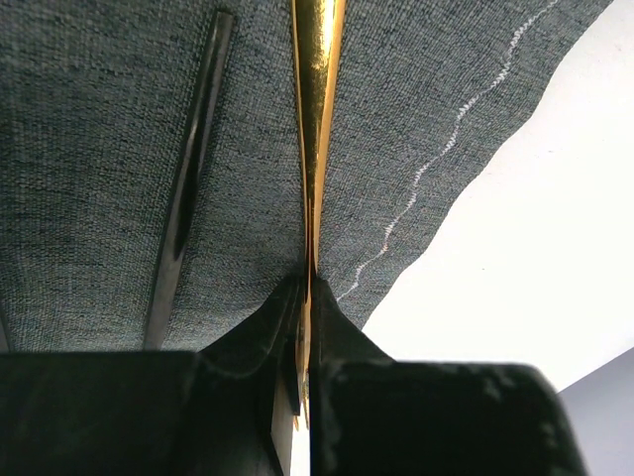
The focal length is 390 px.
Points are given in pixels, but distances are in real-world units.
the point at (165, 295) → the point at (194, 246) length - 2.4 centimeters
camera depth of the point at (276, 423) - 6.8 centimeters
distance from the point at (355, 286) to the point at (426, 170) - 5.8 centimeters
the point at (194, 246) depth from viewpoint - 12.0 centimeters
